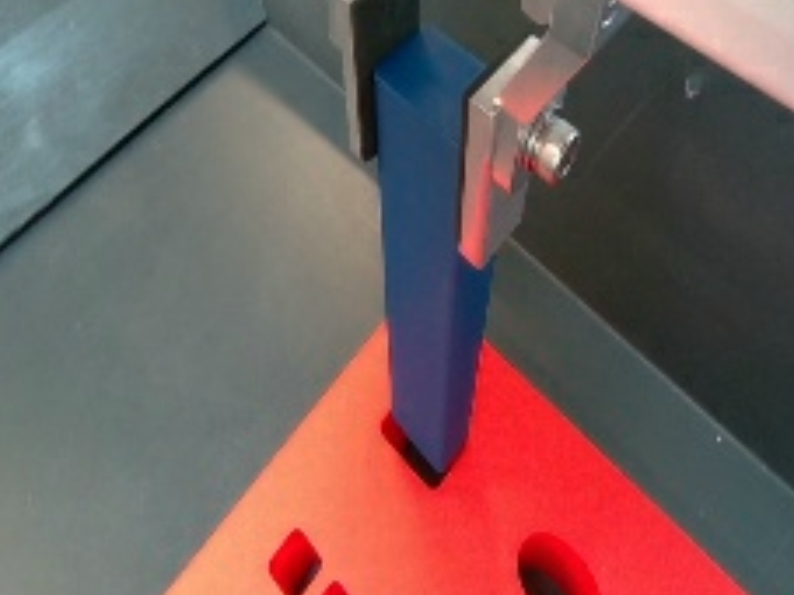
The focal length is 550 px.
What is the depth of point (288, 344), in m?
0.333
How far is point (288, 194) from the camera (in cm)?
38.1
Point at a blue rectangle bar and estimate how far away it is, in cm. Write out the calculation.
Position in the image: (435, 306)
Edge pixels: (425, 33), (448, 466)
Apparent span = √((448 − 425)² + (466 − 33)²) = 434 px
Physical span ≈ 14.6 cm
Depth = focal length × physical span ÷ apparent span = 550 × 14.6 ÷ 434 = 18.5 cm
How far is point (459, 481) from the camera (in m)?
0.243
